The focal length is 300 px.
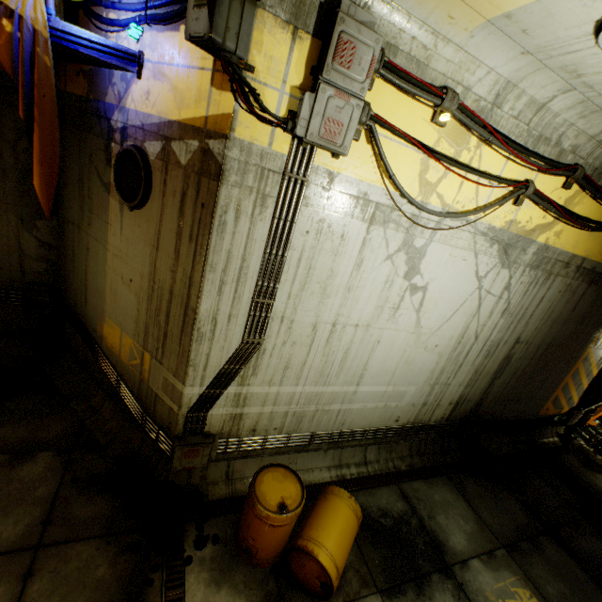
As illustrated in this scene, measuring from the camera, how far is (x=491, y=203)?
4.70 metres

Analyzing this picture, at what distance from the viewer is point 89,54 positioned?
354 cm

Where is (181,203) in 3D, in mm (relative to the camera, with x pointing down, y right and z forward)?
(-1207, -1486, 3730)

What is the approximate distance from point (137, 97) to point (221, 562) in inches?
253

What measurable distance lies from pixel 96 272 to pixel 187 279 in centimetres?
253

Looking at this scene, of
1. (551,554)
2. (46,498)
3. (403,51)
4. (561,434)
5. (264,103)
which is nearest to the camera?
(264,103)

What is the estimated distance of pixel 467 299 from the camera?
5.52m

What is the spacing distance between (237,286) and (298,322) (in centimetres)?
110

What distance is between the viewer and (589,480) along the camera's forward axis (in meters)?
8.31

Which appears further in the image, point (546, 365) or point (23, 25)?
point (546, 365)

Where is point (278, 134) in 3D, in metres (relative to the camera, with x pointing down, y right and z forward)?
(-1.81, -0.24, 3.28)

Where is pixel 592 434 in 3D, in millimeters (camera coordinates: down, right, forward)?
(4660, 10193, 10539)

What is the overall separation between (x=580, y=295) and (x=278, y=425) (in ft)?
23.6

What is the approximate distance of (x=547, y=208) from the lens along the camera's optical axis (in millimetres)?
5070

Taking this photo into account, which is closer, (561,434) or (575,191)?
(575,191)

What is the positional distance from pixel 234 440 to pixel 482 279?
518cm

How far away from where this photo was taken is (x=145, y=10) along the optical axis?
3385 mm

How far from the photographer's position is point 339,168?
12.0 feet

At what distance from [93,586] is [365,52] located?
685 cm

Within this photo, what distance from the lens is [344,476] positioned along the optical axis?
6156 mm

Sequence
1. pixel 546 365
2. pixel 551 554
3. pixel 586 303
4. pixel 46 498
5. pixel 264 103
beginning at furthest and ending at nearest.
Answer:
1. pixel 546 365
2. pixel 586 303
3. pixel 551 554
4. pixel 46 498
5. pixel 264 103

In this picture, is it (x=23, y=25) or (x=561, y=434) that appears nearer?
(x=23, y=25)

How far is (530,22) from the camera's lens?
9.60ft
